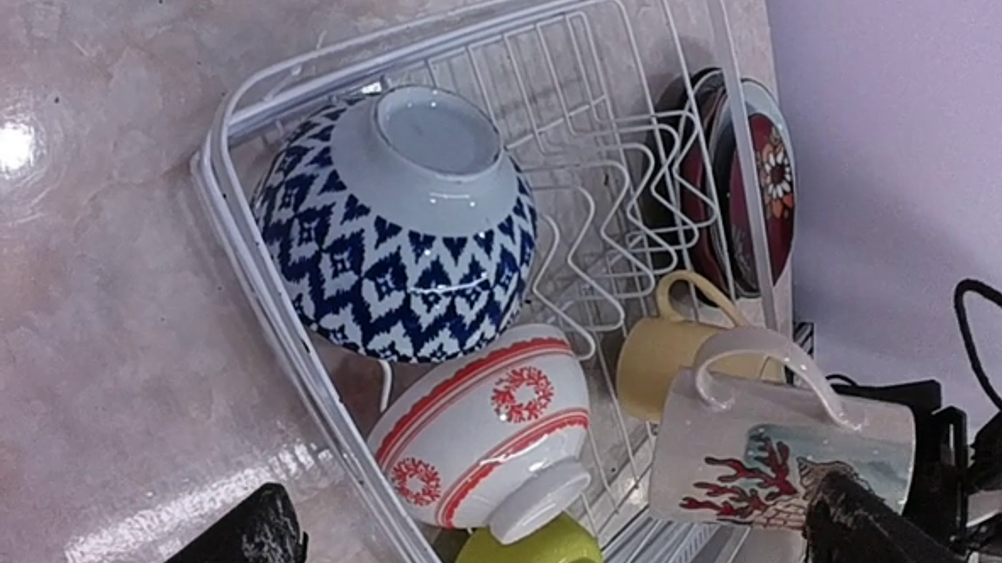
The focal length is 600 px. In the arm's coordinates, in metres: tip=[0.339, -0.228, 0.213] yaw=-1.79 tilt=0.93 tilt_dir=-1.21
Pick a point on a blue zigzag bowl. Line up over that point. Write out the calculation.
Blue zigzag bowl: pixel (394, 207)
Going straight down, the gripper lands at: (203, 345)
Offset right in the image ≈ 0.033 m
Offset up in the image ≈ 0.057 m
Image right, in the arm's axes = (cos(yaw), sin(yaw)) = (cos(-1.79), sin(-1.79)) = (-0.217, -0.976)
Image up, in the arm's axes = (-sin(yaw), cos(yaw)) = (0.976, -0.217)
Move = offset right · image right + offset up · image up = 0.033 · (-0.217, -0.976) + 0.057 · (0.976, -0.217) = (0.048, -0.045) m
Target = tip + move = (0.339, -0.228) + (0.048, -0.045) = (0.387, -0.273) m
Length of the move = √(0.048² + (-0.045)²) = 0.066 m
Already lined up (within 0.02 m)? 0.066 ≥ 0.02, so no
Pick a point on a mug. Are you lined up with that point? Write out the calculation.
Mug: pixel (748, 448)
Going straight down, the gripper lands at: (203, 345)
Offset right in the image ≈ 0.202 m
Offset up in the image ≈ -0.065 m
Image right, in the arm's axes = (cos(yaw), sin(yaw)) = (cos(-1.79), sin(-1.79)) = (-0.217, -0.976)
Image up, in the arm's axes = (-sin(yaw), cos(yaw)) = (0.976, -0.217)
Move = offset right · image right + offset up · image up = 0.202 · (-0.217, -0.976) + (-0.065) · (0.976, -0.217) = (-0.107, -0.183) m
Target = tip + move = (0.339, -0.228) + (-0.107, -0.183) = (0.232, -0.411) m
Length of the move = √((-0.107)² + (-0.183)²) = 0.212 m
Lined up (within 0.02 m)? 0.212 ≥ 0.02, so no
